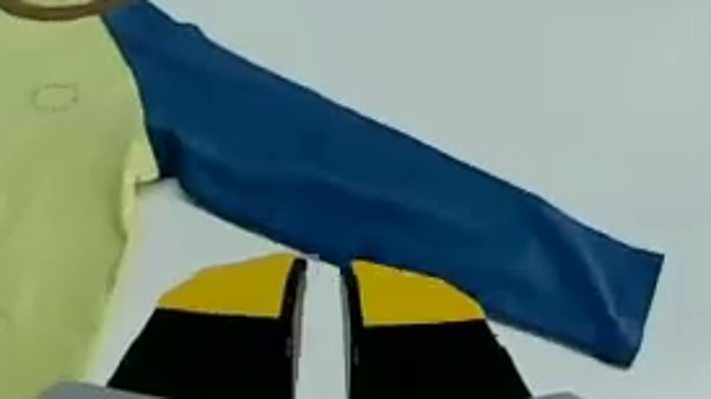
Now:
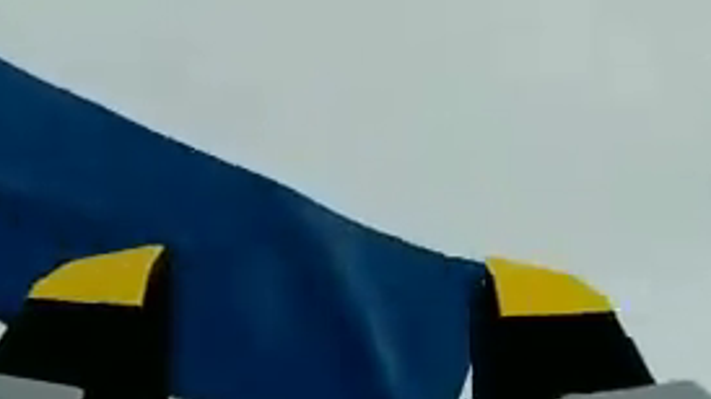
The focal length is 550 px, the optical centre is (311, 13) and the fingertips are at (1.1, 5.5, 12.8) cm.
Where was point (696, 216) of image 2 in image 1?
out of view
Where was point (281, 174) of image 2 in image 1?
[532, 189]
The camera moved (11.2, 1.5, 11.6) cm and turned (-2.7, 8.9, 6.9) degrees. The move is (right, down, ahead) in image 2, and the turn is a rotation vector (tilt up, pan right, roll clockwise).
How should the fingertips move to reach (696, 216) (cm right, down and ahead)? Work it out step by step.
Match in image 1: out of view, so can't triangulate
Depth ≈ 20.6 cm
Right of the camera ≈ 18.8 cm
Down from the camera ≈ 9.9 cm
From the fingertips = (right, down, depth) − fingertips = (18.8, 9.9, 20.6) − (1.1, 5.5, 12.8) = (17.7, 4.4, 7.8) cm
Between the fingers? no
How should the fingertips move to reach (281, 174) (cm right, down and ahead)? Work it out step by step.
Match in image 1: (532, 189)
Lens distortion: too large to triangulate
Depth ≈ 22.2 cm
Right of the camera ≈ -1.2 cm
Down from the camera ≈ 6.8 cm
From the fingertips = (right, down, depth) − fingertips = (-1.2, 6.8, 22.2) − (1.1, 5.5, 12.8) = (-2.3, 1.3, 9.4) cm
Between the fingers? no
